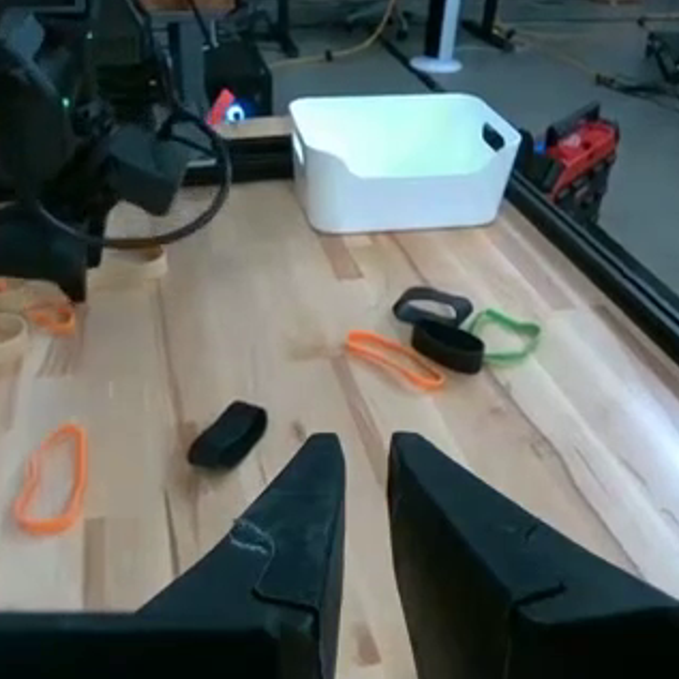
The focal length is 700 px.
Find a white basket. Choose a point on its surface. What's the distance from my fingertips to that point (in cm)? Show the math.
Where the fingertips would meet: at (376, 472), depth ≈ 10.9 cm
White basket: at (403, 155), depth ≈ 70.2 cm
Ahead = object depth - fingertip depth = 70.2 - 10.9 = 59.3 cm
Right of the fingertips ≈ 8.5 cm
Down from the fingertips ≈ -22.0 cm
Total distance = sqrt(ahead^2 + right^2 + down^2) = sqrt(59.3^2 + 8.5^2 + (-22.0)^2) = 63.8 cm
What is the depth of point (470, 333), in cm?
48.0
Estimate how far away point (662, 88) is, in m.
3.677
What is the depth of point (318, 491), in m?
0.082
